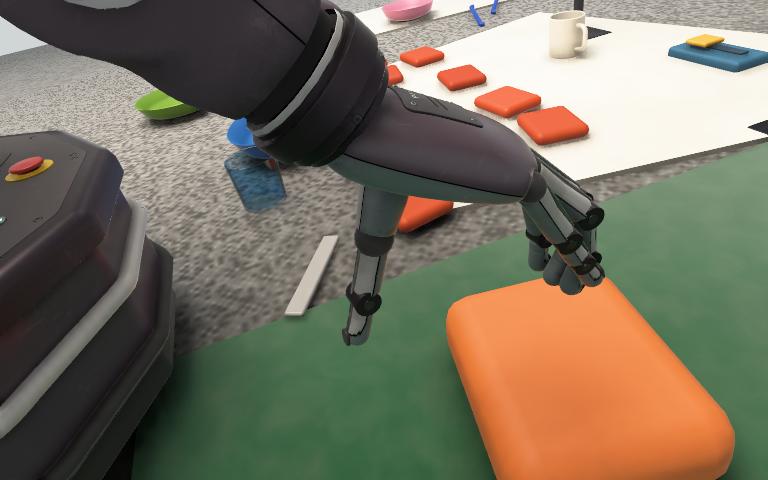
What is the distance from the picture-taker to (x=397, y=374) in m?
0.53

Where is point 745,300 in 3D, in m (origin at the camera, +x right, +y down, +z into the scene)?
(0.394, 0.066, 0.522)

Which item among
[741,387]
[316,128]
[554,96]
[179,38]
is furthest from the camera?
[554,96]

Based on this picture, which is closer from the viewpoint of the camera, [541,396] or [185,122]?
[541,396]

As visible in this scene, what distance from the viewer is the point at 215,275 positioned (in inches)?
29.31

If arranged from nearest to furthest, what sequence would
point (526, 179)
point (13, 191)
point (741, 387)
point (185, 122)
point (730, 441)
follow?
point (526, 179), point (730, 441), point (741, 387), point (13, 191), point (185, 122)

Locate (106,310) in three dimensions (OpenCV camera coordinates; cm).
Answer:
(-25.3, 6.4, 43.7)

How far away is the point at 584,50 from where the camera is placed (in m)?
1.25

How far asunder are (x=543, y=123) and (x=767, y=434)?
2.019ft

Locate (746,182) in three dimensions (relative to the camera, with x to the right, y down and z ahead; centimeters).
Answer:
(52.2, -8.3, 68.9)

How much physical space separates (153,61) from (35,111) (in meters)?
2.13

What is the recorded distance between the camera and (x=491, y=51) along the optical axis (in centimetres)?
138.3

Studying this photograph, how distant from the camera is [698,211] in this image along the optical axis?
25.84 inches

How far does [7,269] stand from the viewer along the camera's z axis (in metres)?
0.36

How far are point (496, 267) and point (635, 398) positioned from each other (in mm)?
286

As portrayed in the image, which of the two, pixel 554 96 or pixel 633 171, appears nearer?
pixel 633 171

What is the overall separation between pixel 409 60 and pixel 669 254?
998 millimetres

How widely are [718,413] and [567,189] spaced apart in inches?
9.43

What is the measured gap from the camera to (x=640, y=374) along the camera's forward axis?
383 mm

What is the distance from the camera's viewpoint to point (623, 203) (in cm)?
70.1

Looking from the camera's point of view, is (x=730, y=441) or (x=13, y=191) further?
(x=13, y=191)

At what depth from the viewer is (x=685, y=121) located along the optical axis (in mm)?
854

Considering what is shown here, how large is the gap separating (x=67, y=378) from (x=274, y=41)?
39.7 cm
